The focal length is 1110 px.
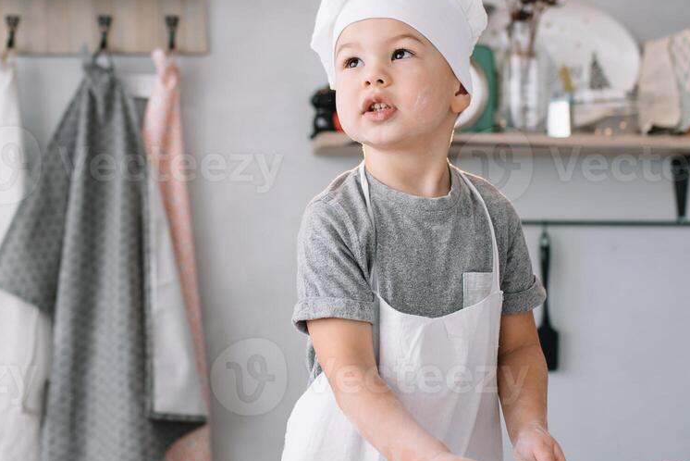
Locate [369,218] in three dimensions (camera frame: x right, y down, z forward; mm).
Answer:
(24, -12, 1100)

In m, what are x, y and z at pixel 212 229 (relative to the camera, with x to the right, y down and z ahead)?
(-0.25, 0.00, 2.12)

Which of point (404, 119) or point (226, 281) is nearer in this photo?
point (404, 119)

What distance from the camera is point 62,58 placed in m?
2.08

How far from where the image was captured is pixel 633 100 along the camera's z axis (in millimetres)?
2086

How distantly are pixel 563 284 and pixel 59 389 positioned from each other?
978mm

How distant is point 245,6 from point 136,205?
45cm

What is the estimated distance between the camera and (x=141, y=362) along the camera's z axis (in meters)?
1.96

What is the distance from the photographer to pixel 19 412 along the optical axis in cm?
196

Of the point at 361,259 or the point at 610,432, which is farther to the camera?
the point at 610,432

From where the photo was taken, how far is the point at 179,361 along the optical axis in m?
1.95

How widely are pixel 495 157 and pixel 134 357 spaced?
31.0 inches

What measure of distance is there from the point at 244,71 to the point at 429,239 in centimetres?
108

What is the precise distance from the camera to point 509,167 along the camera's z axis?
7.16 ft

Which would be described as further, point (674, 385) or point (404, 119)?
point (674, 385)

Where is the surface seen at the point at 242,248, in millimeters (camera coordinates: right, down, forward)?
(-196, 34, 2126)

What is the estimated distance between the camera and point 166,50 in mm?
2088

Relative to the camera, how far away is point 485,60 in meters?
2.04

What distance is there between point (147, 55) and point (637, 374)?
1142 millimetres

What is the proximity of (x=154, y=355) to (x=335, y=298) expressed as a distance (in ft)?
3.20

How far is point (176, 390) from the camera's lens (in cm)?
194
